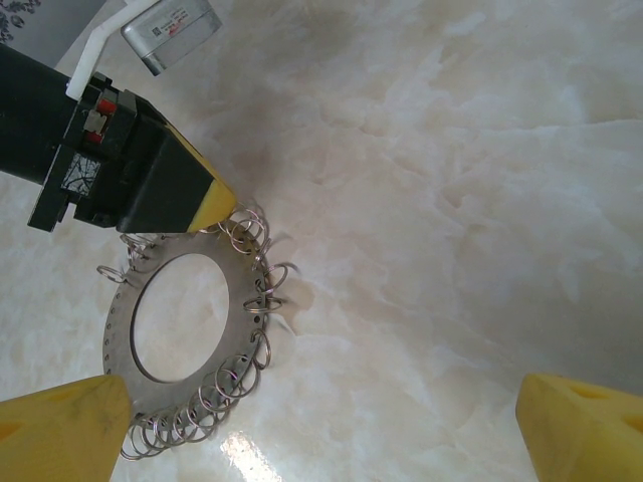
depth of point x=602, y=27 20.8 cm
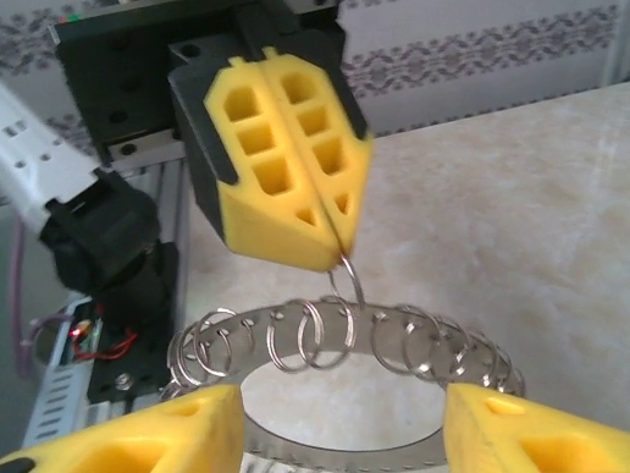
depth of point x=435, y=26 69.2 cm
